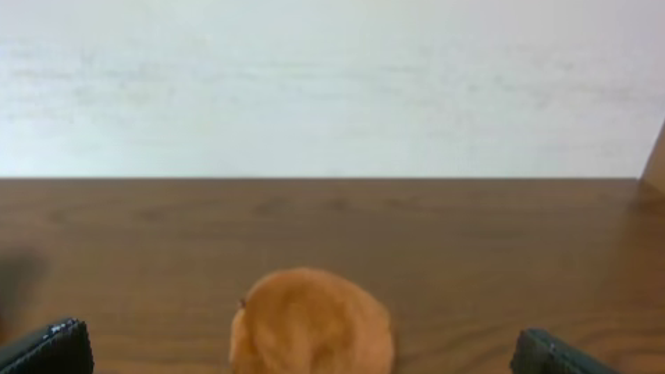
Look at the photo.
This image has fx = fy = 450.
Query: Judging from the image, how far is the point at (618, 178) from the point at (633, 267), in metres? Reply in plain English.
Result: Measured point to point, the point at (618, 178) and the point at (633, 267) are 0.256m apart.
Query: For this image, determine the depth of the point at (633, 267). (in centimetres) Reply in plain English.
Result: The point at (633, 267) lies at roughly 47.9cm from the camera.
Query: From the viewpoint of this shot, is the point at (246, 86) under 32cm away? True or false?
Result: False.
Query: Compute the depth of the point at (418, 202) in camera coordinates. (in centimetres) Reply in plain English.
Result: The point at (418, 202) lies at roughly 58.1cm from the camera.
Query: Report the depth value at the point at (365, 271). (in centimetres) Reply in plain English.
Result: The depth of the point at (365, 271) is 44.0cm.
